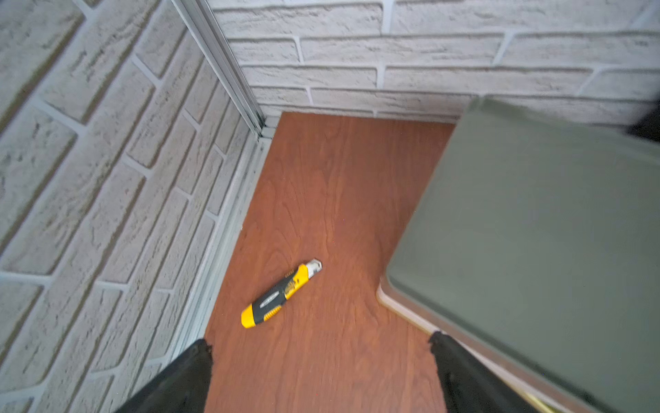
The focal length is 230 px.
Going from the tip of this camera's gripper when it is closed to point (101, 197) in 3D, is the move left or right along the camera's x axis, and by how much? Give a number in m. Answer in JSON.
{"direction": "left", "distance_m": 0.276}

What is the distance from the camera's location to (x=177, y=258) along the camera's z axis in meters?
0.43

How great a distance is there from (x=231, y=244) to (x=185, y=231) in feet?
0.29

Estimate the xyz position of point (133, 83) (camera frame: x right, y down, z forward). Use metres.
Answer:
(-0.248, -0.157, 0.300)

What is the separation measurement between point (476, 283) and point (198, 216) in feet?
1.56

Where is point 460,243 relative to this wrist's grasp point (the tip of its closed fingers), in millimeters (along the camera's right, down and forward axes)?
(107, -28, 88)

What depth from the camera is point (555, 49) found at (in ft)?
1.09

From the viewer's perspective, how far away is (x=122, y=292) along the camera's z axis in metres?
0.33

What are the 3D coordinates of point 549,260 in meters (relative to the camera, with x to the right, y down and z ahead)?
(0.165, 0.033, 0.169)

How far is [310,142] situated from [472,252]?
40.9cm

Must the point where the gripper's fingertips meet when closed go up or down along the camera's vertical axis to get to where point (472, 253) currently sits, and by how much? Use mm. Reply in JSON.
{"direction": "up", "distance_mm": 21}

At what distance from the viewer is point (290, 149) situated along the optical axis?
20.51 inches

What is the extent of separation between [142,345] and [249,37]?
534mm

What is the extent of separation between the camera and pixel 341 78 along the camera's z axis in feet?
1.51

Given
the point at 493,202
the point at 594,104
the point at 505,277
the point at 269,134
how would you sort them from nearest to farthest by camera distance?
the point at 505,277
the point at 493,202
the point at 594,104
the point at 269,134

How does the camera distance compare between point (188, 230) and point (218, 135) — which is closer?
point (188, 230)

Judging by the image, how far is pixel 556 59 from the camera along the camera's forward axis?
1.121 ft

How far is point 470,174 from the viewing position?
0.21 metres

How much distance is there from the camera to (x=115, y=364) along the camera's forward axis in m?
0.34

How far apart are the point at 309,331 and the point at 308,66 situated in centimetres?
45.9

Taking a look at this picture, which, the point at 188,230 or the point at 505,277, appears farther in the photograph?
the point at 188,230

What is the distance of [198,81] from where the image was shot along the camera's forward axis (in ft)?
1.34

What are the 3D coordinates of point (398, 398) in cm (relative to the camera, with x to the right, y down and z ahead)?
(10.6, 25.0, 33.3)

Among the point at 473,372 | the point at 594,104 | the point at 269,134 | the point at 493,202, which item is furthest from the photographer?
the point at 269,134

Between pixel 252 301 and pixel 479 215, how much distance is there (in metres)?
0.37

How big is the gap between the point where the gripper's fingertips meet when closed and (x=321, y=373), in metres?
0.32

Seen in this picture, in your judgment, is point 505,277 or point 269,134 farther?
point 269,134
